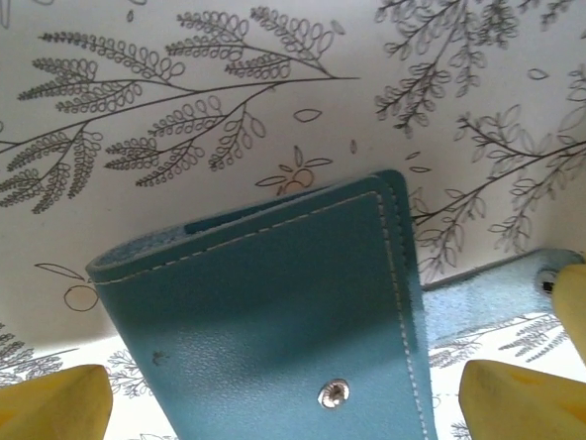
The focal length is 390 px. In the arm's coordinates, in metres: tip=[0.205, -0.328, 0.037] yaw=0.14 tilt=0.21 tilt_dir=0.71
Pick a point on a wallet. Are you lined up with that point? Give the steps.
Wallet: pixel (268, 319)
Where the gripper would land: (284, 377)
Gap right in the picture: about -0.004 m
Gap up in the picture: about 0.017 m
Picture right, in the arm's axes = (cos(yaw), sin(yaw)) = (cos(0.14), sin(0.14)) = (0.990, 0.140)
Picture up, in the arm's axes = (-sin(yaw), cos(yaw)) = (-0.140, 0.990)
Move = gap right * picture right + gap up * picture up = -0.004 * (0.990, 0.140) + 0.017 * (-0.140, 0.990) = (-0.006, 0.016) m
New position = tip + move = (0.205, -0.328) + (-0.006, 0.016) = (0.199, -0.312) m
Length of the move = sqrt((-0.006)^2 + 0.016^2) = 0.017 m
Lined up (within 0.02 m)? 0.017 < 0.02, so yes
